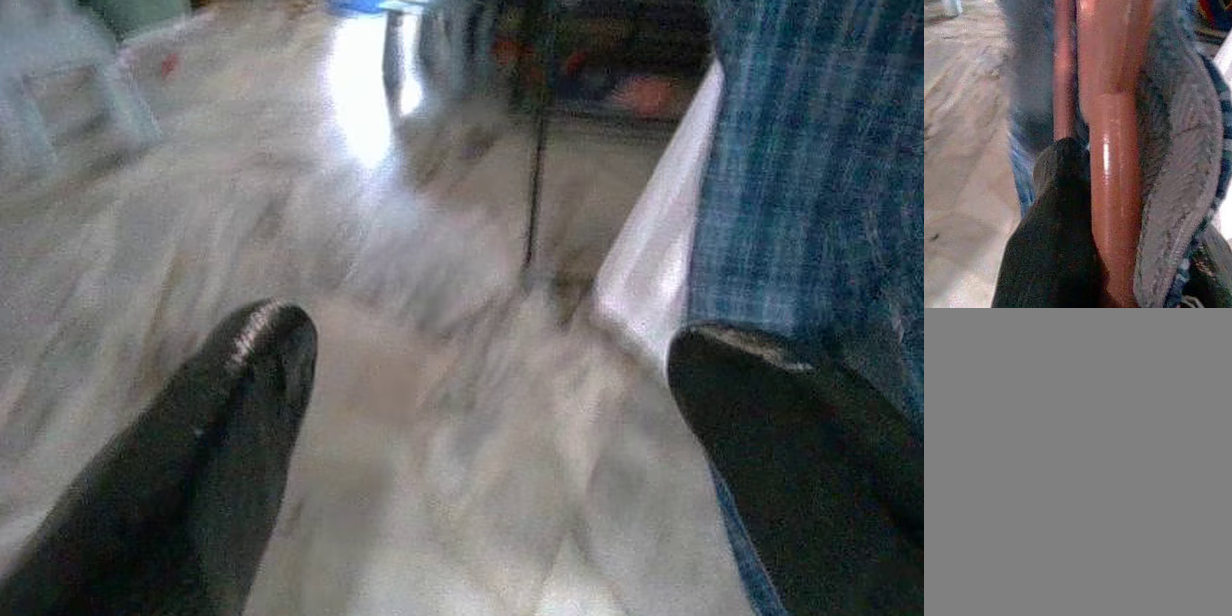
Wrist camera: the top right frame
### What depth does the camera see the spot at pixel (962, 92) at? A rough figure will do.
136 centimeters

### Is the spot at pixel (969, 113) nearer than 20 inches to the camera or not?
nope

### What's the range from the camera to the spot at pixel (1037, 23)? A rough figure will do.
11 centimeters

